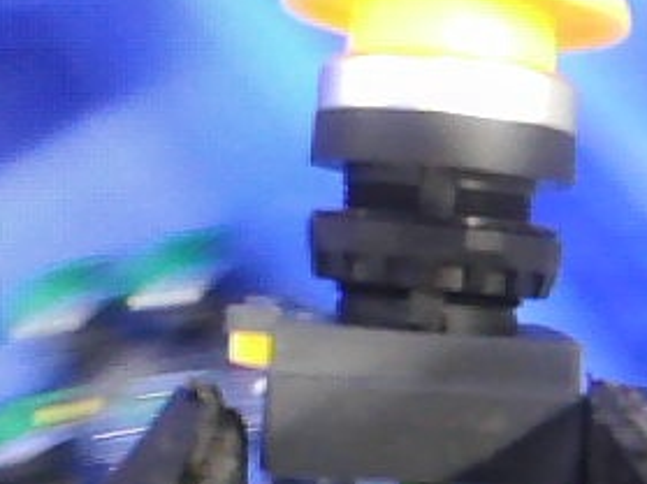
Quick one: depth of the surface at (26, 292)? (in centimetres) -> 39.3 cm
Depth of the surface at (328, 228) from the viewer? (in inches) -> 4.8 in
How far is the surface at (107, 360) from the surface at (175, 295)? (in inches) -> 1.2 in
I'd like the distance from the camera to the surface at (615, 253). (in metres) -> 0.304 m
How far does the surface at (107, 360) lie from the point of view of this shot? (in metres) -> 0.385 m
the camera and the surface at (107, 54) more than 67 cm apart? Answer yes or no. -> no
